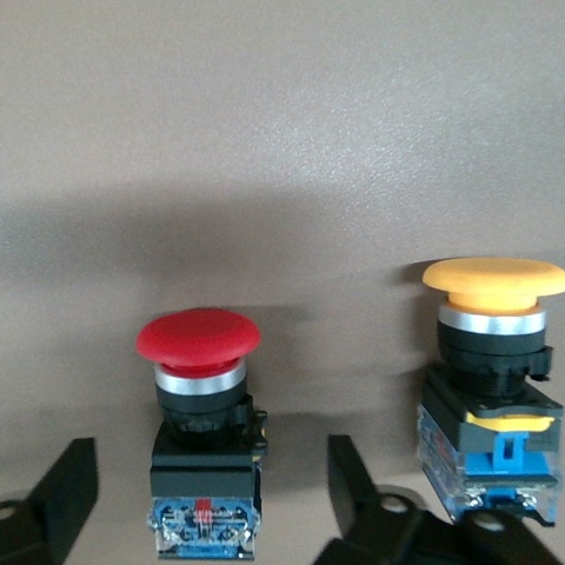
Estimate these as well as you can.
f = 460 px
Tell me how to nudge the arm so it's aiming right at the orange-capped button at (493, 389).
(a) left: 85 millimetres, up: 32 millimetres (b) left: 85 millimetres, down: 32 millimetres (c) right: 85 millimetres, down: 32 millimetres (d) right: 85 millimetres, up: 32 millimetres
d
